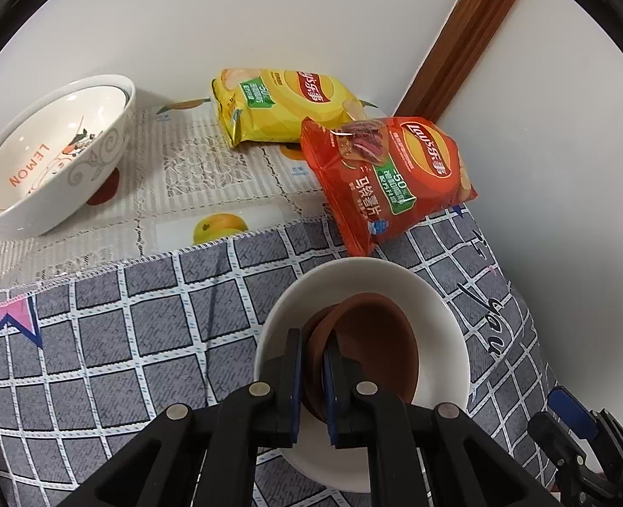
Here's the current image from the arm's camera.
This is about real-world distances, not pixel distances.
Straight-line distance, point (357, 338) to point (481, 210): 40.2 centimetres.
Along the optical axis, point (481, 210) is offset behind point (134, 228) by 23.0 centimetres.
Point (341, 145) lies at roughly 19.4 centimetres from the camera.
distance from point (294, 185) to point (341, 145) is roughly 6.2 centimetres
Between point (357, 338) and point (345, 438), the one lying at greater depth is point (357, 338).
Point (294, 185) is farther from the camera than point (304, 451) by 13.8 centimetres.
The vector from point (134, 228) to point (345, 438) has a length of 18.9 centimetres.
